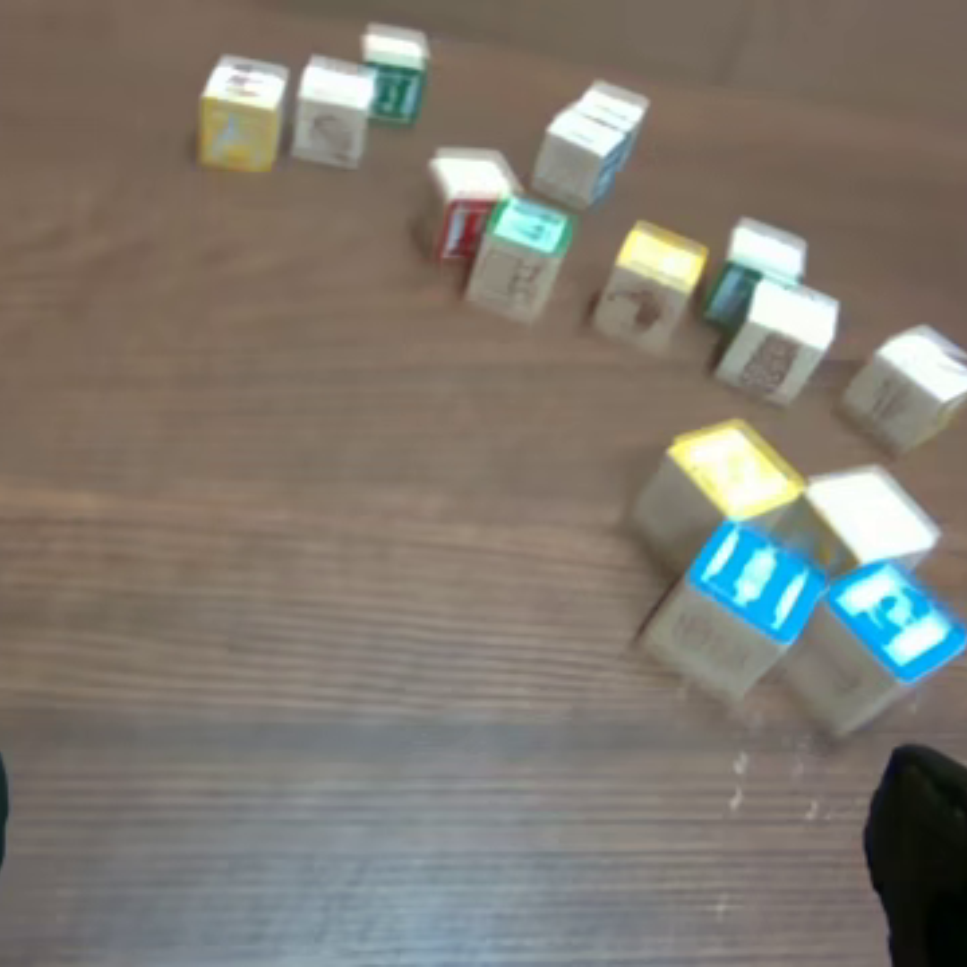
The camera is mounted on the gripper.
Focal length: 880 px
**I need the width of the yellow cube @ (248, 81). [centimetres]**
3.1 cm

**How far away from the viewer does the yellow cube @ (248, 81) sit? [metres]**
0.358 m

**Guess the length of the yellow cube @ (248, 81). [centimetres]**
4.5 cm

